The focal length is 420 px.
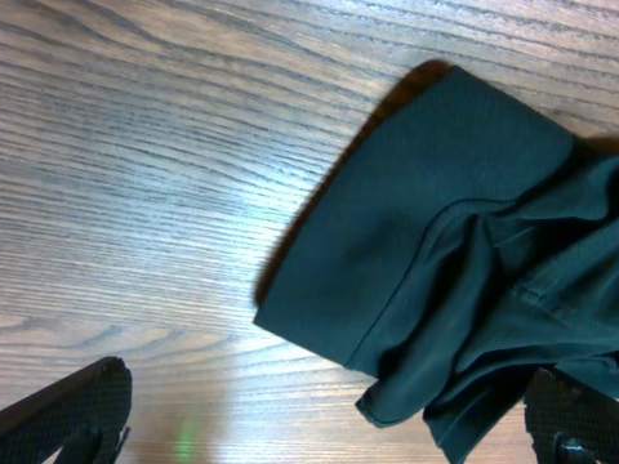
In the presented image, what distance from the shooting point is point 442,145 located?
0.172 metres

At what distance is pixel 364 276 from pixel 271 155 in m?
0.082

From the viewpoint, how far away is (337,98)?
16.1 cm

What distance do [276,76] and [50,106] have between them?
0.082 metres

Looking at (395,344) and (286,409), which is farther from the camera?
(286,409)

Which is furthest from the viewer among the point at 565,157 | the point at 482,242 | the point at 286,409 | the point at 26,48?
the point at 286,409

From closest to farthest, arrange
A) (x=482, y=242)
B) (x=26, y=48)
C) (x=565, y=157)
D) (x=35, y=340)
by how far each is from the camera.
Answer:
(x=26, y=48), (x=565, y=157), (x=482, y=242), (x=35, y=340)

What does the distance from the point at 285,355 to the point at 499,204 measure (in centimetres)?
15.2

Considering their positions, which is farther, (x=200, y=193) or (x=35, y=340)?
(x=35, y=340)

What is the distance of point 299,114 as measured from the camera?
0.538 ft

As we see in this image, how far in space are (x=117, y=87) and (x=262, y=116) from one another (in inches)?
2.03

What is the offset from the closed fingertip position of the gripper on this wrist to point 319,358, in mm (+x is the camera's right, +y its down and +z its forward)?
(2, 46, 169)

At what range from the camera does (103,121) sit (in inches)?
6.28

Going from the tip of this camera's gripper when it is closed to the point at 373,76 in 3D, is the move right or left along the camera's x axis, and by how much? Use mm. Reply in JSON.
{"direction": "right", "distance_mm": 20}

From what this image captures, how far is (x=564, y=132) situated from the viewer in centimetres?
17.5

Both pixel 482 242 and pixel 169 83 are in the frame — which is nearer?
pixel 169 83

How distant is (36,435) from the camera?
0.068 meters

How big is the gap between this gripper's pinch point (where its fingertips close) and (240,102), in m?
0.109

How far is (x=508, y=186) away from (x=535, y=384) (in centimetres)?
11.8

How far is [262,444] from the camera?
325 millimetres

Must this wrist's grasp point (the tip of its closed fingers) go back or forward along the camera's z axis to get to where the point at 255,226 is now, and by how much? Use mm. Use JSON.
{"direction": "forward", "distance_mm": 100}

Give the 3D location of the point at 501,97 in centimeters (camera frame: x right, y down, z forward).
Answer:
(7.7, -5.4, 16.4)

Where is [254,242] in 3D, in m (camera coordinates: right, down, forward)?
(-0.026, 0.005, 0.201)

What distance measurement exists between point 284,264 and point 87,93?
109mm

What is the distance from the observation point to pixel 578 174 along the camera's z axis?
0.177 meters

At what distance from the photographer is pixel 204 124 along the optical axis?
0.163 meters

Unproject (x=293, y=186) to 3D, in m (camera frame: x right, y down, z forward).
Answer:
(-0.007, -0.020, 0.184)
